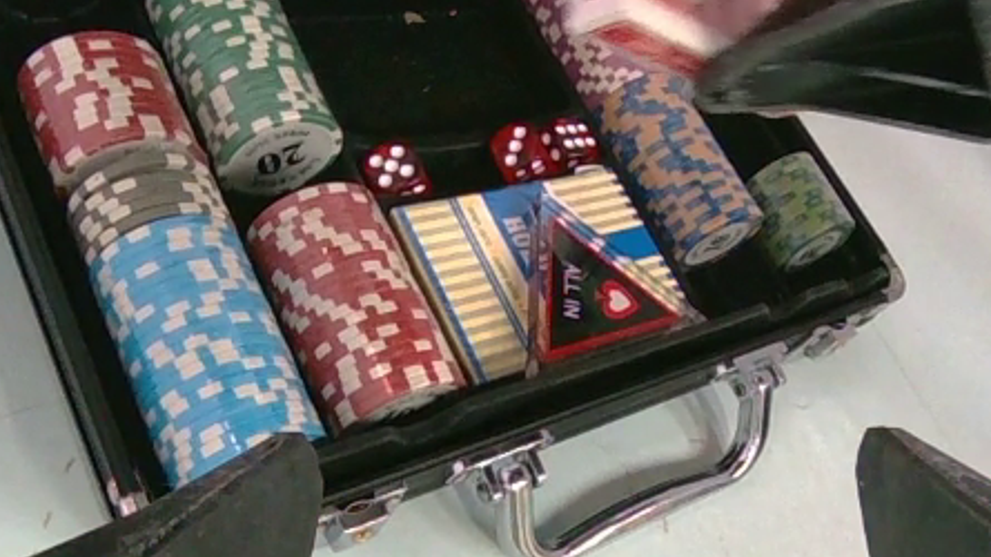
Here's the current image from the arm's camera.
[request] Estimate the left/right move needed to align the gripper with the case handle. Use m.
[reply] Something like 0.020 m to the left.
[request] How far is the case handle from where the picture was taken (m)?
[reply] I'd say 0.274 m.
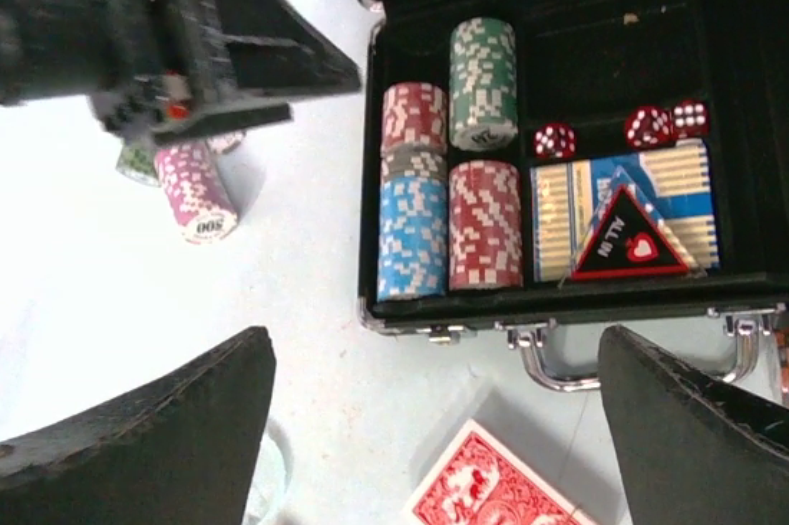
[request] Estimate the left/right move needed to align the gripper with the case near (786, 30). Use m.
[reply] Something like 0.189 m to the right.
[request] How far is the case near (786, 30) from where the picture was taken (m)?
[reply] I'd say 0.328 m.
